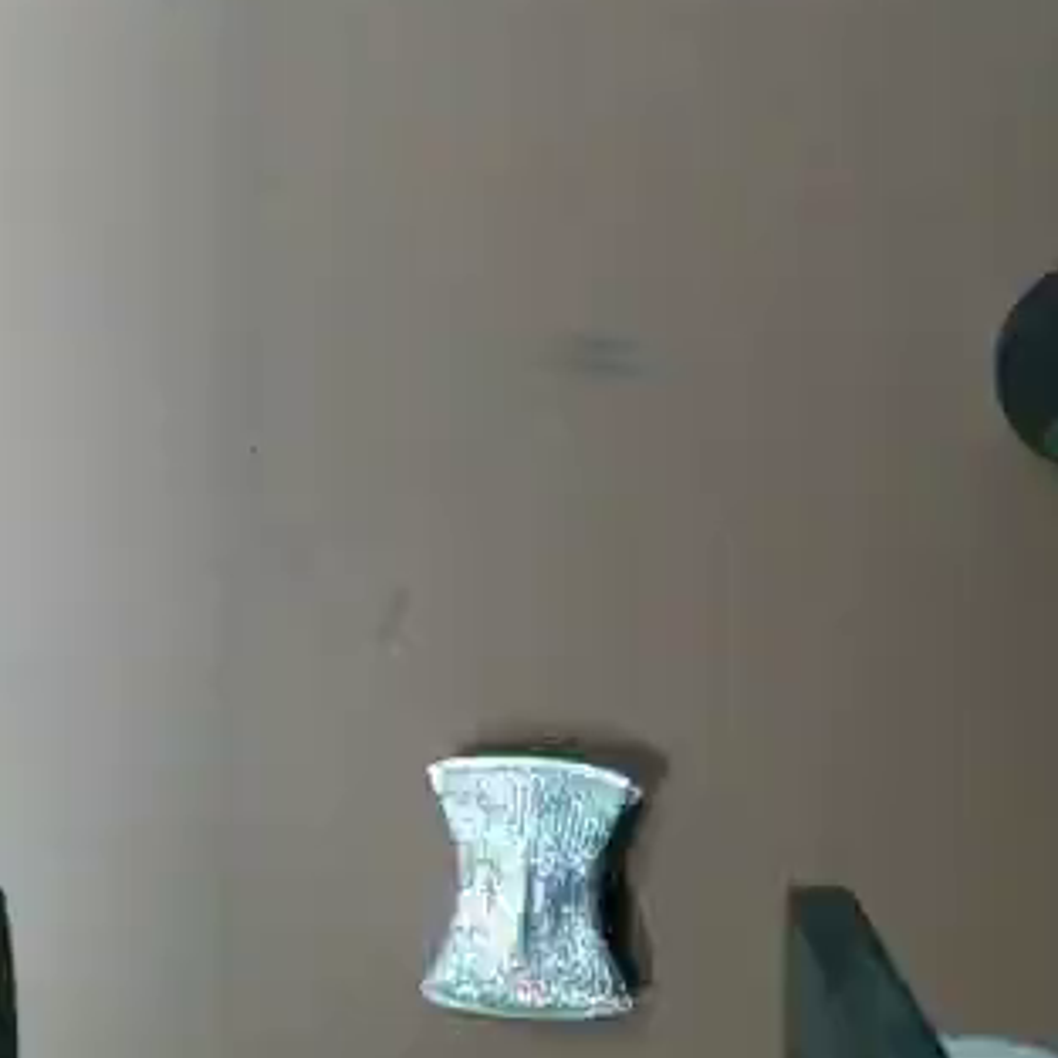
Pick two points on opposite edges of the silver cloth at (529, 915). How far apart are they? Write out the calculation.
True size ~ 11.8 cm
Edges: (526, 1019), (534, 759)
Size in the image = sqrt((534 - 526)**2 + (1019 - 759)**2) = 260 px
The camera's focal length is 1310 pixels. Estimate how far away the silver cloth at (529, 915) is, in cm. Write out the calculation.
Distance from the camera = focal length * true size / size in the image = 1310 * 11.8 / 260 = 59.5 cm
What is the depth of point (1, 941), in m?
0.14
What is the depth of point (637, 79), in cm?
59.6
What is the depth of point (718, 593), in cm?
59.5
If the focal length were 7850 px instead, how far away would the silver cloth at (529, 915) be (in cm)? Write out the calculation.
Distance from the camera = focal length * true size / size in the image = 7850 * 11.8 / 260 = 356.3 cm
